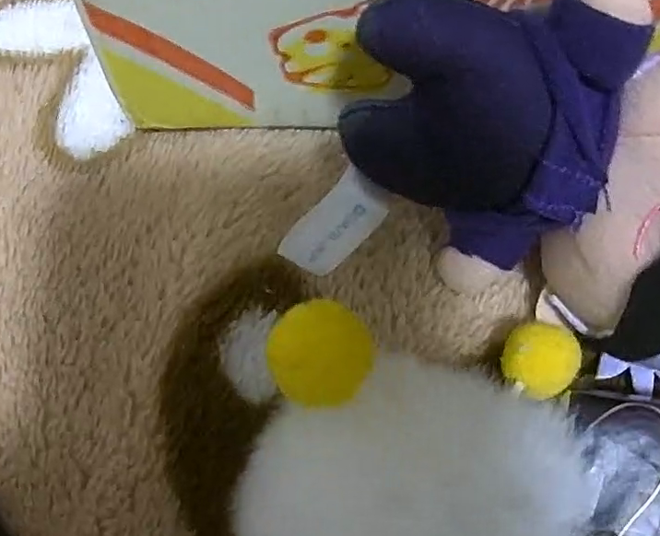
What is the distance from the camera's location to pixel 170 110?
121 millimetres

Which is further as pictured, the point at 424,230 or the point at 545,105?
the point at 424,230

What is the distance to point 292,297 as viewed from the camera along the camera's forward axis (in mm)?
117

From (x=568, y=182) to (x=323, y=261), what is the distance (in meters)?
0.048

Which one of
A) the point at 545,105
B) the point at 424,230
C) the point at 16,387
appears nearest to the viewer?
the point at 545,105

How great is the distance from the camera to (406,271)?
0.122 metres

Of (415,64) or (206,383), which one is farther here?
(206,383)

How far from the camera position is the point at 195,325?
0.370ft

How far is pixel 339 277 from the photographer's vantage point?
0.394ft

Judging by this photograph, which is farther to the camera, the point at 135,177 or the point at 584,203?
the point at 135,177

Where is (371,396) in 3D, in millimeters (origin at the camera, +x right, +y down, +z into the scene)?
(7, 20, 88)

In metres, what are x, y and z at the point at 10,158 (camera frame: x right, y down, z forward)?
(-0.080, -0.030, 0.127)

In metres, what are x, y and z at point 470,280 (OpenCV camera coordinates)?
(0.030, 0.002, 0.117)

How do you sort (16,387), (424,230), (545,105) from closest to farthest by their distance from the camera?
(545,105)
(16,387)
(424,230)

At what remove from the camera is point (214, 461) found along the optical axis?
0.342ft

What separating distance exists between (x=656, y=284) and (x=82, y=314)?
113mm

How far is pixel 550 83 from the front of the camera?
0.082 meters

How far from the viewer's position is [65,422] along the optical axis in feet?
0.338

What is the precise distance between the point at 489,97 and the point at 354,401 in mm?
52

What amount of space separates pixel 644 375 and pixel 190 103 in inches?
4.65

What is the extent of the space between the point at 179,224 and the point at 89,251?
0.021m

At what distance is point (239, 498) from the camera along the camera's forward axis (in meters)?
0.100
